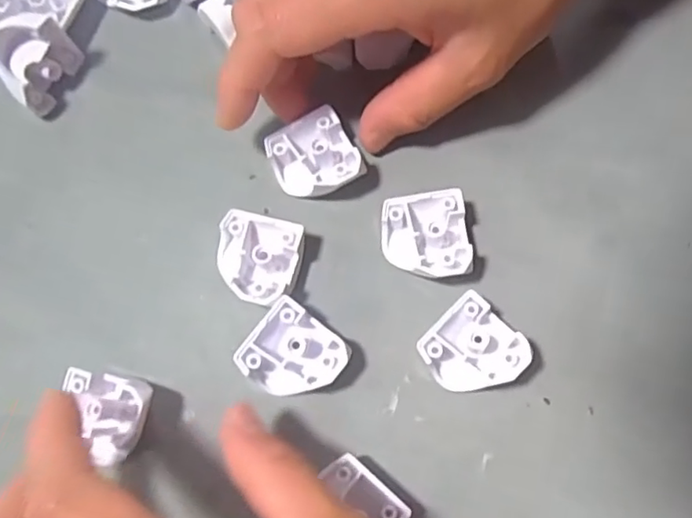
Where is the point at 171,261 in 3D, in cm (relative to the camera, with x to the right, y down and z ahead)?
(-6.7, 0.1, 23.2)

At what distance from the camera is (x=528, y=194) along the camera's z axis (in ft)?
0.763

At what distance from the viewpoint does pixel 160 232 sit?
236mm

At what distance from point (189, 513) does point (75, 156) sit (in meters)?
0.145

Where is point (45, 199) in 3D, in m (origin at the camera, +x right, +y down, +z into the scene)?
(-0.117, -0.023, 0.238)

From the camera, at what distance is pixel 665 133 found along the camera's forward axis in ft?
0.776

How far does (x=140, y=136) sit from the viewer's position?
0.246 metres

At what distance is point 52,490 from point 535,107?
0.701ft

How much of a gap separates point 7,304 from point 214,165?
0.307 feet

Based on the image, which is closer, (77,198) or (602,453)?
(602,453)

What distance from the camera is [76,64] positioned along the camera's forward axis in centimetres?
25.0

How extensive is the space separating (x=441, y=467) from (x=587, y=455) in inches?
2.04

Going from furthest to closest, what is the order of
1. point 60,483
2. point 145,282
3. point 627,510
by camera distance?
1. point 145,282
2. point 627,510
3. point 60,483

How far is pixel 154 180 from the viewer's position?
0.242 m

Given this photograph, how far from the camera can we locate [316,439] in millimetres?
212

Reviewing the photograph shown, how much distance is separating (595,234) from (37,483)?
0.659 ft

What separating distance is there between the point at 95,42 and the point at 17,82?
3.8 centimetres

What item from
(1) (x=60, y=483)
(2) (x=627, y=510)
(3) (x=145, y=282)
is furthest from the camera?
(3) (x=145, y=282)

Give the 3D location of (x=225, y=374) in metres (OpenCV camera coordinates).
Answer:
(-0.044, 0.042, 0.219)

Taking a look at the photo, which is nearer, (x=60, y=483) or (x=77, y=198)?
(x=60, y=483)

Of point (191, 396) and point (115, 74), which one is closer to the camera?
point (191, 396)

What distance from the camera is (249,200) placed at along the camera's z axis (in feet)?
0.778

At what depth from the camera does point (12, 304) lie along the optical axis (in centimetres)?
22.7
